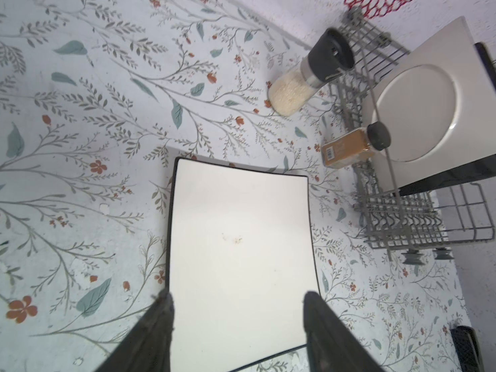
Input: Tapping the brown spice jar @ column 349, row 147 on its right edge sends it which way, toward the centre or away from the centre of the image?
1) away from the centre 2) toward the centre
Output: 2
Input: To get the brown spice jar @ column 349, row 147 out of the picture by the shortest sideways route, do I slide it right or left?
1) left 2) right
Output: 2
